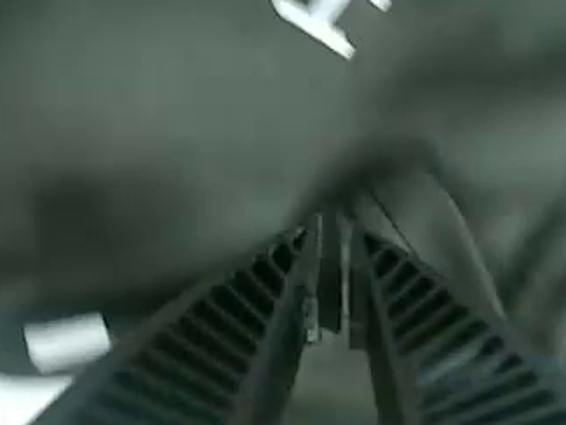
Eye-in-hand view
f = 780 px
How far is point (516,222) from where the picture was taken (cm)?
The depth is 18.4 centimeters.
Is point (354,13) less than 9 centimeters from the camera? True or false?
false
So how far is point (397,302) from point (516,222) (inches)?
I get 3.3 inches.
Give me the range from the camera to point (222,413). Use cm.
About 9.2 centimeters from the camera.
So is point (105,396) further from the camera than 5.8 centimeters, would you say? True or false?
true
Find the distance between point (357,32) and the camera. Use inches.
It's roughly 6.8 inches from the lens.
